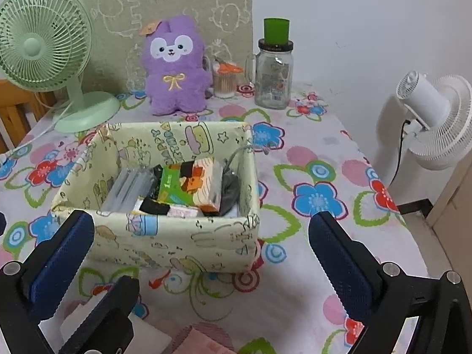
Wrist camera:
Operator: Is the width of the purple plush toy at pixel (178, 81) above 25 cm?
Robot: no
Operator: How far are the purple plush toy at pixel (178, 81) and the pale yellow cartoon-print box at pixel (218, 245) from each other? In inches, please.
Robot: 14.5
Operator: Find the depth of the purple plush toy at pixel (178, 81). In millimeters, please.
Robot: 512
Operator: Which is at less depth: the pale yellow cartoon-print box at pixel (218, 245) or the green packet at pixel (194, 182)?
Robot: pale yellow cartoon-print box
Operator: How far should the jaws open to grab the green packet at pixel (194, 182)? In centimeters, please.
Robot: 5.0
